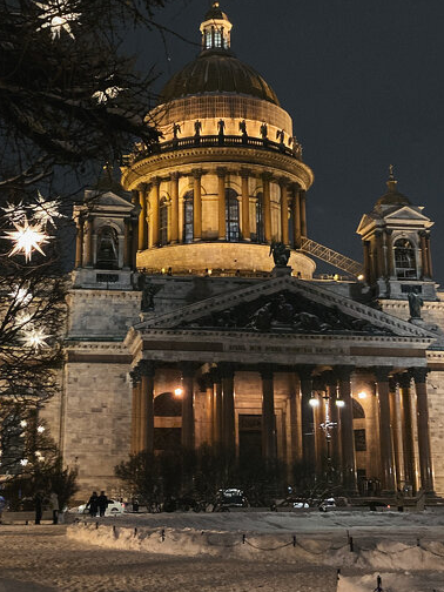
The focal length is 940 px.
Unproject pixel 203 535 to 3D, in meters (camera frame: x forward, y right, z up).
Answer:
(24.12, -0.47, -6.01)

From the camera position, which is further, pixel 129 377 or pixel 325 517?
pixel 129 377

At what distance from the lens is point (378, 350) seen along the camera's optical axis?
56673 millimetres

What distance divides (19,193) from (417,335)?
47.1 meters

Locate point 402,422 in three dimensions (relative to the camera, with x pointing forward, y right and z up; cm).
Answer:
(5954, 1115, -779)

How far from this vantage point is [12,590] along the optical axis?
14992 millimetres

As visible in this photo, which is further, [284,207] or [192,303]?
[284,207]

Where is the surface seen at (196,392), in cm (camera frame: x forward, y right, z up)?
(5969, -161, -609)

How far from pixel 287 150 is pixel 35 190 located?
63162mm

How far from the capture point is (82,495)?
5585cm

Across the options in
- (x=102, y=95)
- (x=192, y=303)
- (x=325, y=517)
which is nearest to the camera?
(x=102, y=95)

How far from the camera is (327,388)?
57071 millimetres

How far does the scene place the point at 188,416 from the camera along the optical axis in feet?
174

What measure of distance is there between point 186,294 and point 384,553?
1739 inches

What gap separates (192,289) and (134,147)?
177ft

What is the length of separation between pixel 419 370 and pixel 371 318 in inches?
169

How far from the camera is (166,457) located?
161 feet

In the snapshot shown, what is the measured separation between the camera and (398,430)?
59.9 m

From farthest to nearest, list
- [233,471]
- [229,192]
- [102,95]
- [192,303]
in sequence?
[229,192] → [192,303] → [233,471] → [102,95]

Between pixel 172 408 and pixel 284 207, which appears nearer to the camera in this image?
pixel 172 408

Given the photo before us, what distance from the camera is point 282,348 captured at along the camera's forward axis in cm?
5534

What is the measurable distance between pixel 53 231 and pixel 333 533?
15.0m

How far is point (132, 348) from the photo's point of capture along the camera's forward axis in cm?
5786
